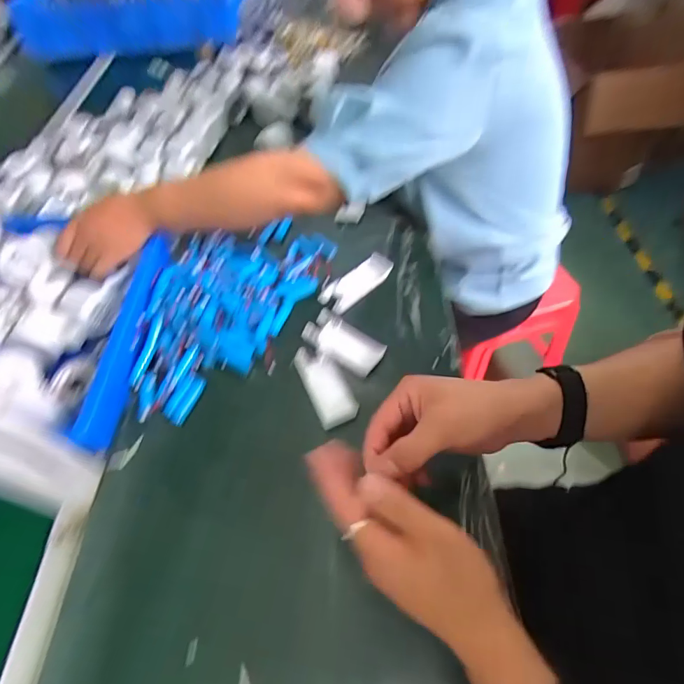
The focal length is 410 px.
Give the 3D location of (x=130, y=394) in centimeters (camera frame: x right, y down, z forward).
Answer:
(-25.1, 6.2, 49.1)

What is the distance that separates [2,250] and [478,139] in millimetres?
634

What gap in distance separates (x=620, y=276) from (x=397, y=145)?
1.644 meters

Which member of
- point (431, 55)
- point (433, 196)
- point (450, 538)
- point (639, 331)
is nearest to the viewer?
point (450, 538)

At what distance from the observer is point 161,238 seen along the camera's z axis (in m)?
0.566

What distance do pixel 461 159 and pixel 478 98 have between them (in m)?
0.084

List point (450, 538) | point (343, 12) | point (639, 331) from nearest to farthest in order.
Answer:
point (450, 538)
point (343, 12)
point (639, 331)

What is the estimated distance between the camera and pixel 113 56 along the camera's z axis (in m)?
1.264

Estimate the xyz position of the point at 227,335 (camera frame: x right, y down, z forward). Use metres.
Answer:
(-0.144, -0.008, 0.518)

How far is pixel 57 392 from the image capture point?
1.445ft

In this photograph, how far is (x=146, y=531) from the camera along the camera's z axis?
0.454m

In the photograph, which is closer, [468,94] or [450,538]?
[450,538]

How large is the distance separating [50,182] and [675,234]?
2052 mm

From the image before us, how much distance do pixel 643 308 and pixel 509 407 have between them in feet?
5.508

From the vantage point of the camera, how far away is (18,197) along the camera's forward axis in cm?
72.4

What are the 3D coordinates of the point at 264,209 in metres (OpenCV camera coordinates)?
(-0.100, -0.170, 0.529)

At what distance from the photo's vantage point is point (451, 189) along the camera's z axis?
0.576 m

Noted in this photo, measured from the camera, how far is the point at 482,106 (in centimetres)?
46.7

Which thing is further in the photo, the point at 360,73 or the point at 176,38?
the point at 176,38

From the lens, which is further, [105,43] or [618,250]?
[618,250]

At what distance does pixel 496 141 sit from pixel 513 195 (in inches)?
4.37

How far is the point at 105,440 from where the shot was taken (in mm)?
457

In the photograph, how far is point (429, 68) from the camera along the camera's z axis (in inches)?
17.31
